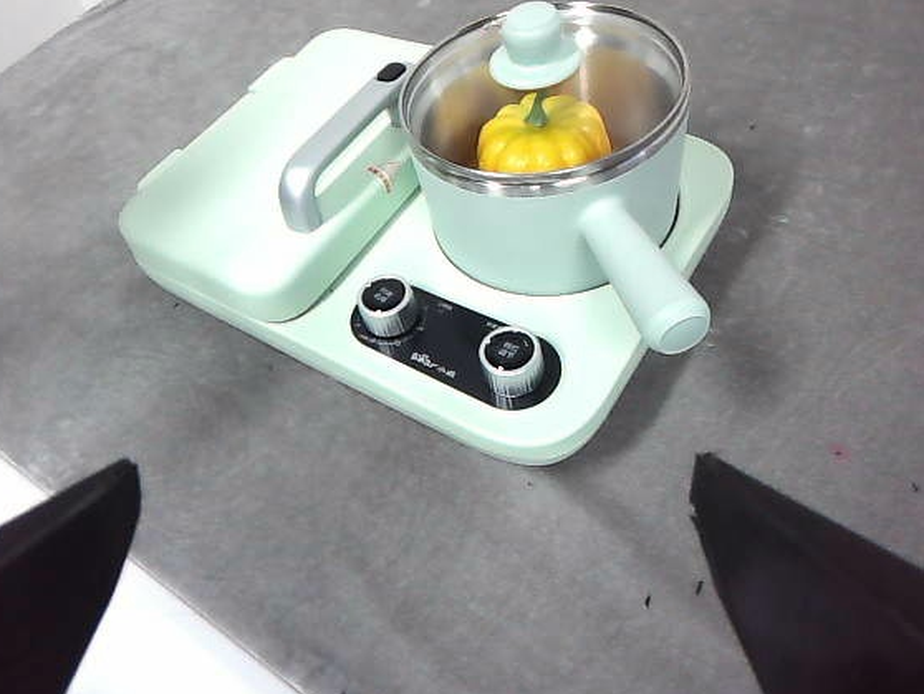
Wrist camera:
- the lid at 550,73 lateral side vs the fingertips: Right.
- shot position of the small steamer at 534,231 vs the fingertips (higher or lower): Higher.
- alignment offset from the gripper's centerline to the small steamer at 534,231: Right 6.3 centimetres, down 3.5 centimetres.
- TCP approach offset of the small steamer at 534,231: 27.6 centimetres.
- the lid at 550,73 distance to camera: 38.4 centimetres.
